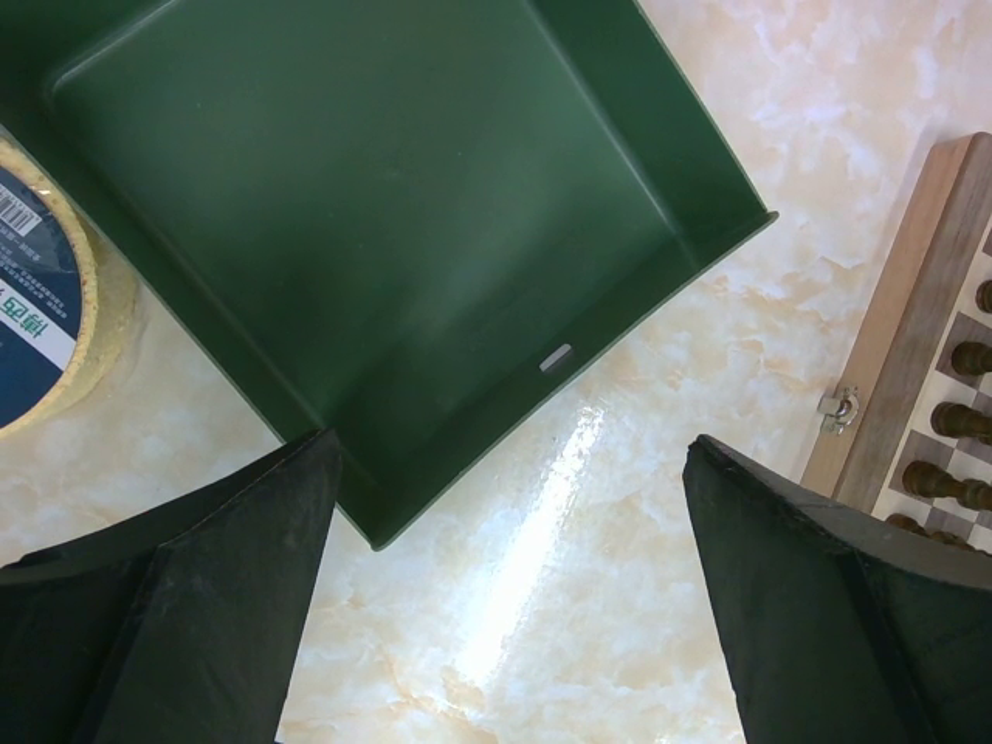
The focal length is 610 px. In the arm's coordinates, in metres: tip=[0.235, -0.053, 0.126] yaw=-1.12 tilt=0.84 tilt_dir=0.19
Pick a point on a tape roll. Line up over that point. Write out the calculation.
Tape roll: at (67, 285)
Spot straight below the gripper: (439, 402)
Offset right in the image ≈ -0.123 m
Offset up in the image ≈ 0.044 m
Image right, in the arm's axes = (cos(yaw), sin(yaw)) = (cos(-1.12), sin(-1.12)) = (0.436, -0.900)
Image up, in the arm's axes = (-sin(yaw), cos(yaw)) = (0.900, 0.436)
Move = offset right · image right + offset up · image up = -0.123 · (0.436, -0.900) + 0.044 · (0.900, 0.436) = (-0.014, 0.130) m
New position = tip + move = (0.235, -0.053) + (-0.014, 0.130) = (0.221, 0.077) m
Distance to move = √((-0.014)² + 0.130²) = 0.131 m
Already lined up (within 0.02 m)? 0.131 ≥ 0.02, so no
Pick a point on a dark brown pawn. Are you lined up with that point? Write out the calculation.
Dark brown pawn: at (952, 419)
Spot straight below the gripper: (439, 402)
Offset right in the image ≈ 0.238 m
Offset up in the image ≈ -0.013 m
Image right, in the arm's axes = (cos(yaw), sin(yaw)) = (cos(-1.12), sin(-1.12)) = (0.436, -0.900)
Image up, in the arm's axes = (-sin(yaw), cos(yaw)) = (0.900, 0.436)
Move = offset right · image right + offset up · image up = 0.238 · (0.436, -0.900) + (-0.013) · (0.900, 0.436) = (0.092, -0.220) m
New position = tip + move = (0.235, -0.053) + (0.092, -0.220) = (0.327, -0.273) m
Distance to move = √(0.092² + (-0.220)²) = 0.238 m
Lined up (within 0.02 m)? 0.238 ≥ 0.02, so no
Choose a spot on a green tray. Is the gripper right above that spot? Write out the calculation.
Green tray: at (394, 202)
Spot straight below the gripper: (439, 402)
Offset right in the image ≈ -0.018 m
Offset up in the image ≈ 0.082 m
Image right, in the arm's axes = (cos(yaw), sin(yaw)) = (cos(-1.12), sin(-1.12)) = (0.436, -0.900)
Image up, in the arm's axes = (-sin(yaw), cos(yaw)) = (0.900, 0.436)
Move = offset right · image right + offset up · image up = -0.018 · (0.436, -0.900) + 0.082 · (0.900, 0.436) = (0.066, 0.052) m
New position = tip + move = (0.235, -0.053) + (0.066, 0.052) = (0.301, -0.001) m
Distance to move = √(0.066² + 0.052²) = 0.084 m
Lined up (within 0.02 m)? 0.084 ≥ 0.02, so no
